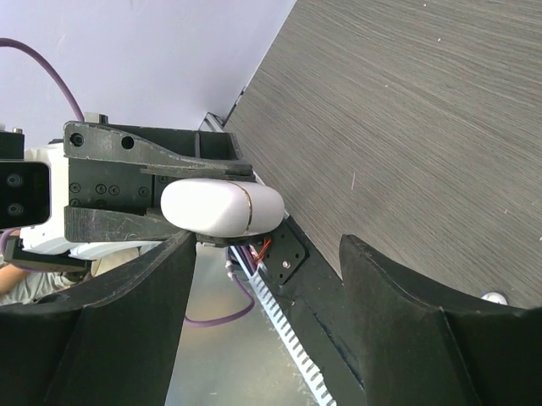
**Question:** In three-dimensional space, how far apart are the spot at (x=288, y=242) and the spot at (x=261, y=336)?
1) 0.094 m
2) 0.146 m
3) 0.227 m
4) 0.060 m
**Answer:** 2

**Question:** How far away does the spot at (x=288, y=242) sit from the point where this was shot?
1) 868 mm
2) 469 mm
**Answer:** 2

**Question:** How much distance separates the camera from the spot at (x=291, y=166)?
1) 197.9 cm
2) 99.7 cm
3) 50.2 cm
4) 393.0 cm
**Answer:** 3

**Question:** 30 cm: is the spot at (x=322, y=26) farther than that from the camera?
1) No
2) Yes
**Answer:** 2

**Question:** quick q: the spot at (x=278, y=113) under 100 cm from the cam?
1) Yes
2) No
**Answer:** 1

